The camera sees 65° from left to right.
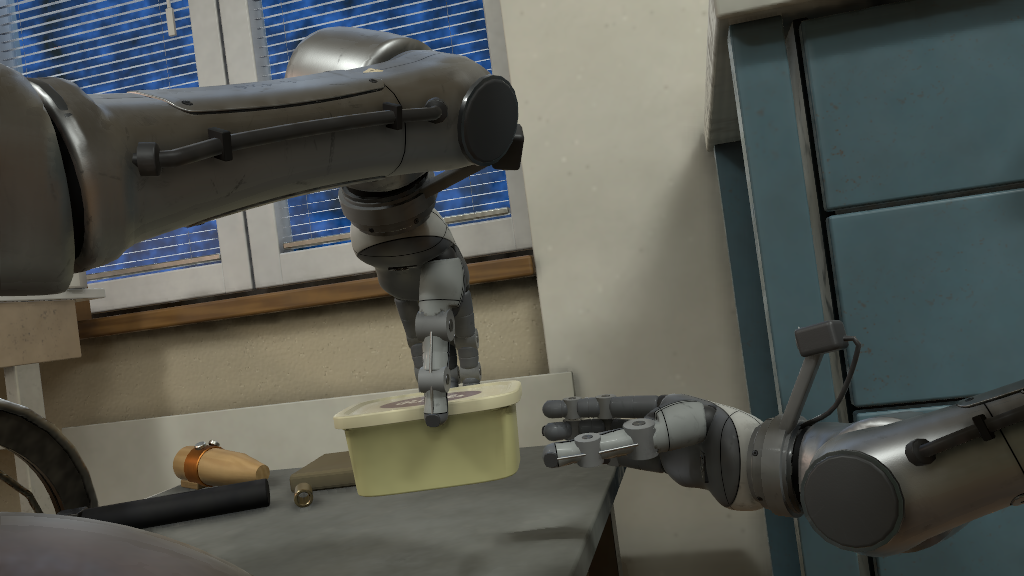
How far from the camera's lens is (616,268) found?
4.294 feet

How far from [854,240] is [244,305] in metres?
1.121

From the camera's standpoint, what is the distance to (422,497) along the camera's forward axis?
91.4 cm

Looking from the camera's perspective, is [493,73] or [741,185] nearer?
[741,185]

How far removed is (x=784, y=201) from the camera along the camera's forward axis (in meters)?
0.621

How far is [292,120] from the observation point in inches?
13.86

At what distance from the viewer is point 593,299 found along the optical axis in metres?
1.318

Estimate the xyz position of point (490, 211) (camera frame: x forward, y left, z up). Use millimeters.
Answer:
(1602, 43, 153)

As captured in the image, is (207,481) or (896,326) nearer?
(896,326)

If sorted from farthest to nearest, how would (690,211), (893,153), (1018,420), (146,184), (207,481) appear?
(690,211) > (207,481) > (893,153) > (1018,420) > (146,184)

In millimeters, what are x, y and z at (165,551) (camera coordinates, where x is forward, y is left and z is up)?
(522, 225, -171)

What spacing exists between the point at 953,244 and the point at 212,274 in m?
1.500

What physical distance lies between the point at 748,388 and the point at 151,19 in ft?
8.881

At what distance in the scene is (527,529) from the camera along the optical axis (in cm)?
73.1

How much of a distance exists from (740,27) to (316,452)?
3.495 feet

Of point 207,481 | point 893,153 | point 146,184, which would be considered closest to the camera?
point 146,184

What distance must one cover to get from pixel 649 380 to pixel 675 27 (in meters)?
0.567

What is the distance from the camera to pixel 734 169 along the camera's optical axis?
3.928ft

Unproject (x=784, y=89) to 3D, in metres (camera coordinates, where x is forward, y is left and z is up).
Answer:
(0.620, -0.210, 0.153)

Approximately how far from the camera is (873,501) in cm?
39.3

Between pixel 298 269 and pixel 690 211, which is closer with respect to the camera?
pixel 690 211

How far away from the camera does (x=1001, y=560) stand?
593mm

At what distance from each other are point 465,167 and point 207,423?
3.754 feet
